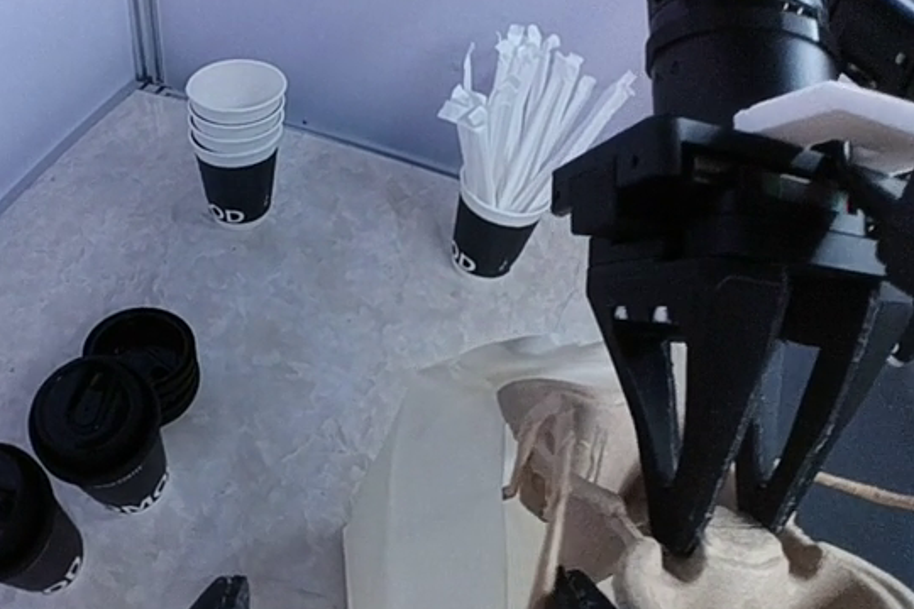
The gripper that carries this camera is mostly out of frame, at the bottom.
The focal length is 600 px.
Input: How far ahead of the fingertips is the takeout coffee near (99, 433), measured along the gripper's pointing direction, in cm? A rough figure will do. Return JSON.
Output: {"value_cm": 20}
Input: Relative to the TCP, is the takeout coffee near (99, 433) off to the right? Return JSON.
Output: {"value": false}
